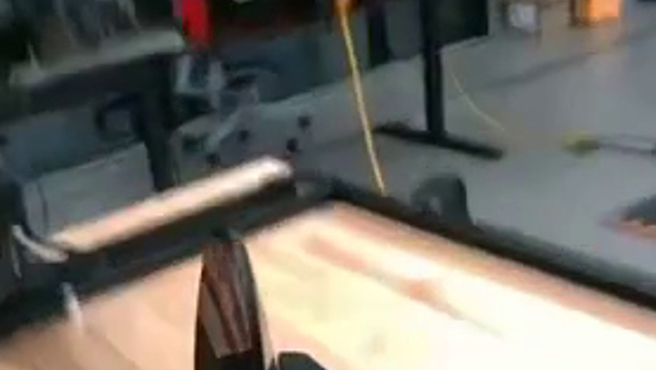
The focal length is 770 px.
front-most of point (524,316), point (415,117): Point (524,316).
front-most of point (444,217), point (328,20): Point (444,217).
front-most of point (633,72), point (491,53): Point (633,72).
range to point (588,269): 0.63 metres.
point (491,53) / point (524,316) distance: 5.09 metres.
